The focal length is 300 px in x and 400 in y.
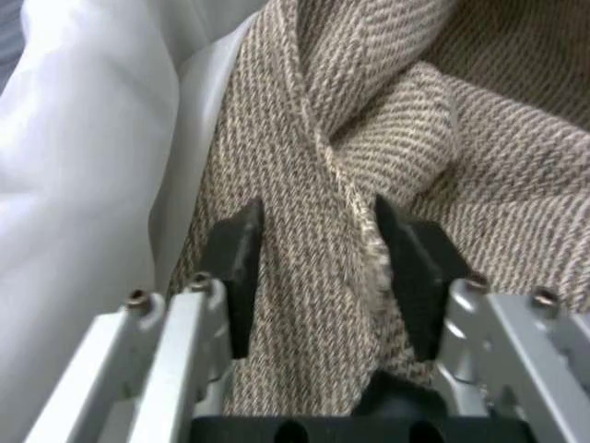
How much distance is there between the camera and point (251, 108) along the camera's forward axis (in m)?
0.155

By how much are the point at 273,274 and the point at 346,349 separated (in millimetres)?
44

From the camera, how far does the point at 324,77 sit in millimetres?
149

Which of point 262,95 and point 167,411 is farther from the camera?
point 262,95

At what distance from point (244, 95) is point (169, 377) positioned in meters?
0.118

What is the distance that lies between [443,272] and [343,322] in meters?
0.062

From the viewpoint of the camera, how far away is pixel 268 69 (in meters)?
0.152

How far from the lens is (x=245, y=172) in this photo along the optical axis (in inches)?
6.07

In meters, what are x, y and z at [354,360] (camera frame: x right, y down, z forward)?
(0.029, 0.049, 0.141)

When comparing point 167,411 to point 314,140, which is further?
point 314,140

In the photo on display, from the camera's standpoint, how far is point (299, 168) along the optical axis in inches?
5.90

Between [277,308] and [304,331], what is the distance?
16mm

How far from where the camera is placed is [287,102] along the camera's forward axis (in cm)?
14.9

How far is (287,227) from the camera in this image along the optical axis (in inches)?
5.97

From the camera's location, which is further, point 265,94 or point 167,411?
point 265,94

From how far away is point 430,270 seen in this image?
9.7cm

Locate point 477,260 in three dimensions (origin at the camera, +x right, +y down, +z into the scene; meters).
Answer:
(0.100, 0.015, 0.159)
